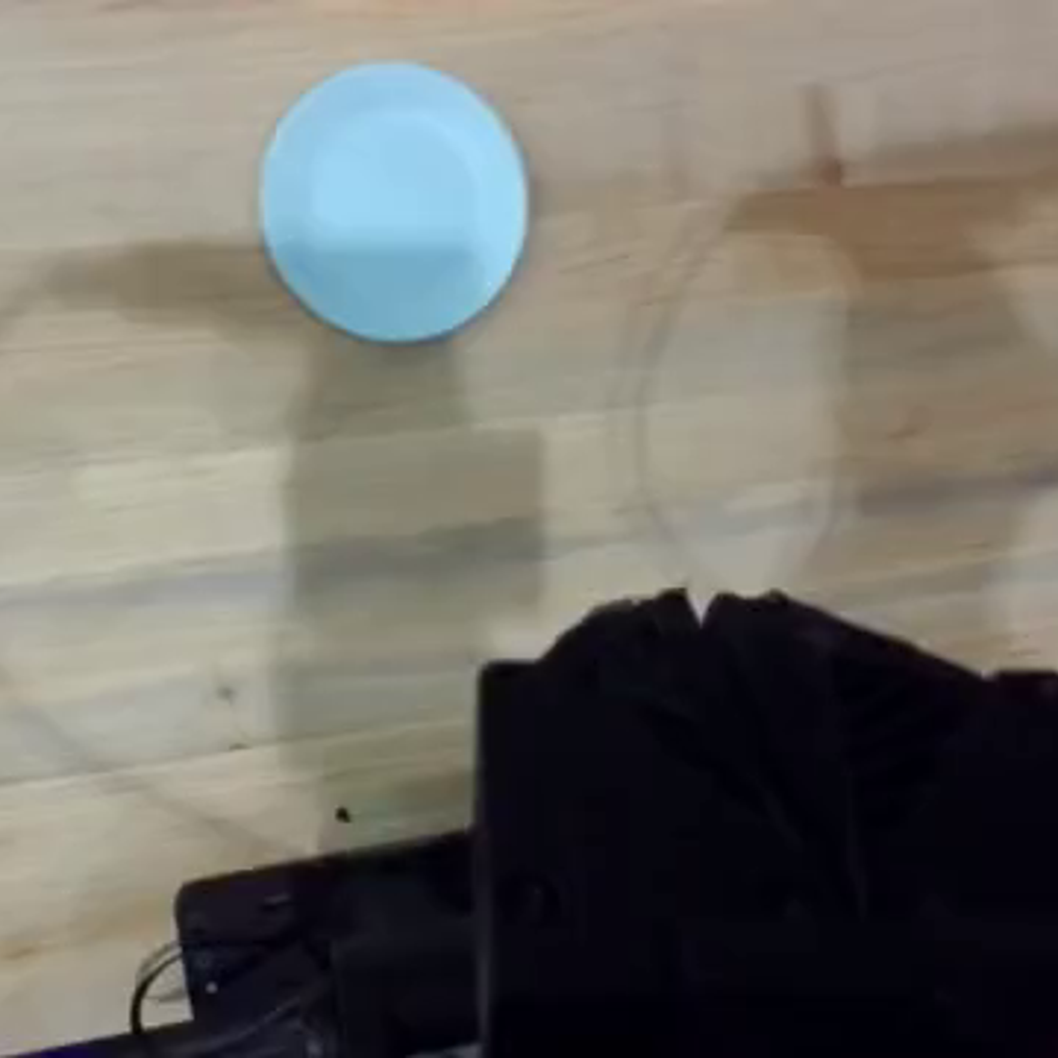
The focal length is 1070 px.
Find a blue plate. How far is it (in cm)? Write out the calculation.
Location: (392, 201)
Edges: (395, 63), (395, 342)
Size in pixels = 342 - 63 = 279 px
True size ~ 11.6 cm
Distance from the camera = focal length * true size / size in pixels = 1070 * 11.6 / 279 = 44.5 cm
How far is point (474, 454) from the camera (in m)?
0.493
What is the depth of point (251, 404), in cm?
47.1
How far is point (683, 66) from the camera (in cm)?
48.1
